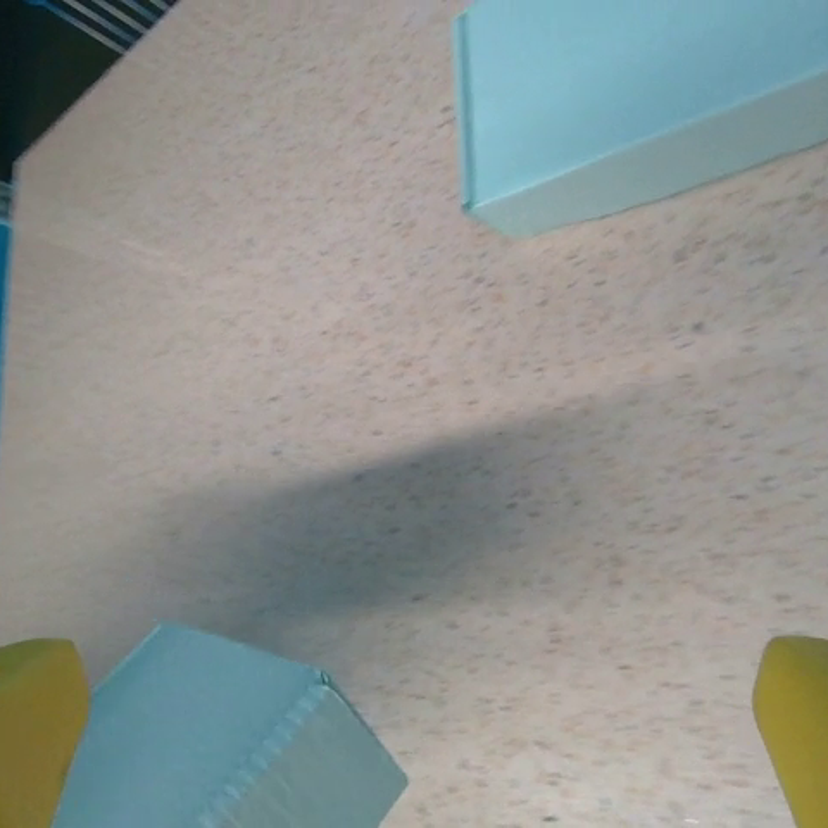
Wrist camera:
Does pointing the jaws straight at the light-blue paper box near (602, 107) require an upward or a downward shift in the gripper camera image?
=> Camera frame says up.
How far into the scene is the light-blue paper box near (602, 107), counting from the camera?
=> Close to 26.0 centimetres.
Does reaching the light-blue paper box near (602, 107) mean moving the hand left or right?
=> It's right for the light-blue paper box near (602, 107).
